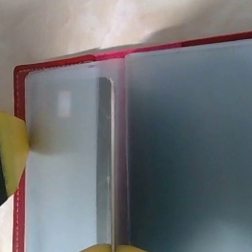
Q: Where along the depth axis is the surface at [170, 214], counting from the camera? Round it.
A: about 12 centimetres
Q: Guess how far the thin credit card seen at [105, 167] is from the lens. Round it.
A: about 14 centimetres
Q: Does the surface at [8, 49] or the surface at [158, 192] sit farther from the camera?
A: the surface at [8, 49]
Q: Depth-wise, which is further back, the surface at [29, 104] or the surface at [108, 181]?
A: the surface at [29, 104]
Q: Estimate how far from the lens the surface at [136, 8] is. Round it.
A: about 14 centimetres
Q: Find the depth of the surface at [158, 155]. Round it.
A: about 12 centimetres
Q: What is the distance between the surface at [29, 104] and the thin credit card seen at [105, 167], measured point to point? Round it.
A: about 6 centimetres
